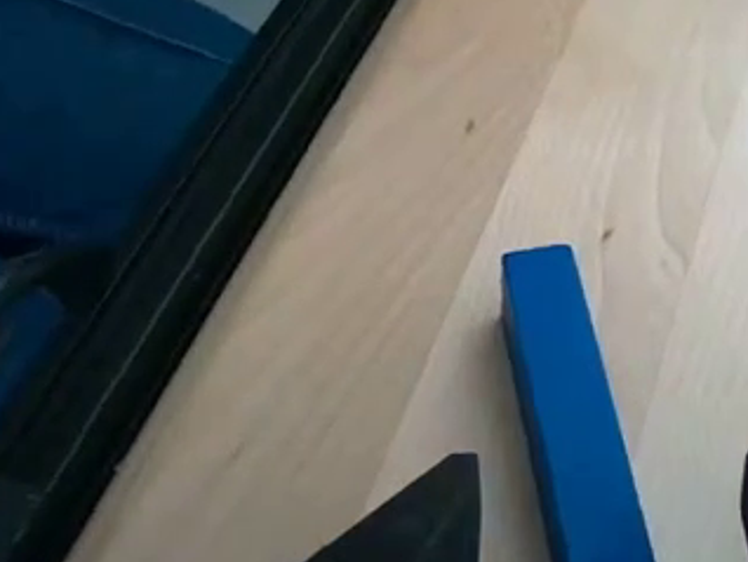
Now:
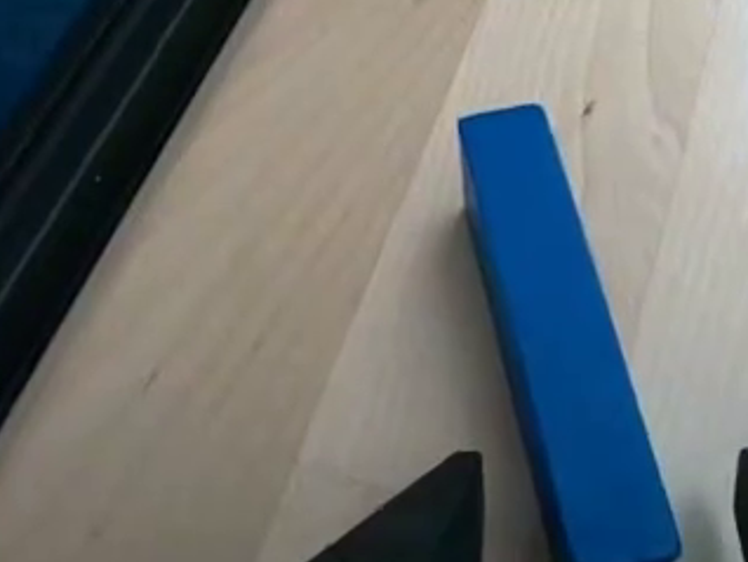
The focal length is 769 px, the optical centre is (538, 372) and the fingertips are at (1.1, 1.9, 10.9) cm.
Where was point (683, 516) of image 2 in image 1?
out of view
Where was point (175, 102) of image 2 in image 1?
[258, 207]
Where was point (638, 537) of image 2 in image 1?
out of view
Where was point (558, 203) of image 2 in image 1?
[580, 326]
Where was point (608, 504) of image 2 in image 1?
out of view
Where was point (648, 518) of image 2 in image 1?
out of view
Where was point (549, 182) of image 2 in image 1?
[573, 308]
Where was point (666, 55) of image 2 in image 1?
[674, 189]
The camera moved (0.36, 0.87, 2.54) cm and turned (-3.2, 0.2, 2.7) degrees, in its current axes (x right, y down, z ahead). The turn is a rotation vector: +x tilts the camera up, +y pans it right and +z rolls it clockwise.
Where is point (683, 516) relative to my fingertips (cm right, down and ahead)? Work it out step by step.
Same point in image 1: out of view, so can't triangulate
Estimated depth ~ 11.7 cm
Right of the camera = (x - centre x) * depth / focal length = (683 - 538) * 11.7 / 769 = 2.2 cm
Down from the camera = (y - centre y) * depth / focal length = (516 - 372) * 11.7 / 769 = 2.2 cm
From the fingertips = (right, down, depth) - fingertips = (2.2, 2.2, 11.7) - (1.1, 1.9, 10.9) = (1.1, 0.3, 0.8) cm
If I closed now, would that point be between the fingertips? maybe
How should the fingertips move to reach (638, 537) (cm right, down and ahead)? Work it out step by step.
Same point in image 1: out of view, so can't triangulate
Estimated depth ~ 9.4 cm
Right of the camera = (x - centre x) * depth / focal length = (638 - 538) * 9.4 / 769 = 1.2 cm
Down from the camera = (y - centre y) * depth / focal length = (537 - 372) * 9.4 / 769 = 2.0 cm
From the fingertips = (right, down, depth) - fingertips = (1.2, 2.0, 9.4) - (1.1, 1.9, 10.9) = (0.1, 0.1, -1.5) cm
If I closed now, would that point be between the fingertips? yes
